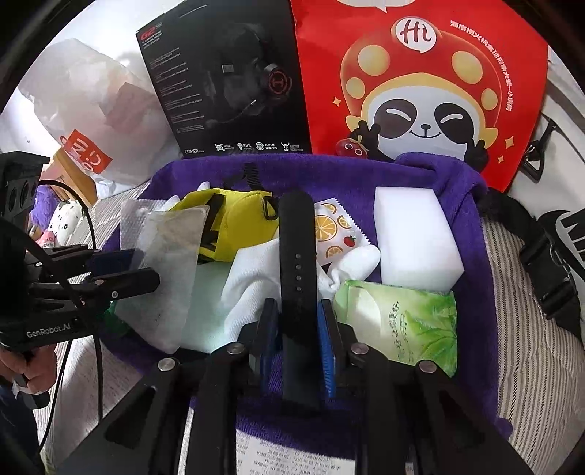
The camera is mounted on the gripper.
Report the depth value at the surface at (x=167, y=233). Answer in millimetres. around 151 millimetres
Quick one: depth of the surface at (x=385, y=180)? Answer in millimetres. around 175 millimetres
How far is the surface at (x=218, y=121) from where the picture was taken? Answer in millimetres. around 234 millimetres
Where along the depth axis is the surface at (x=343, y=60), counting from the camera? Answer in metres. around 0.136 metres
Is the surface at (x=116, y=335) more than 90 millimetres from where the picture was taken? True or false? true
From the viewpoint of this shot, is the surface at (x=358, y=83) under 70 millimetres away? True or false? false
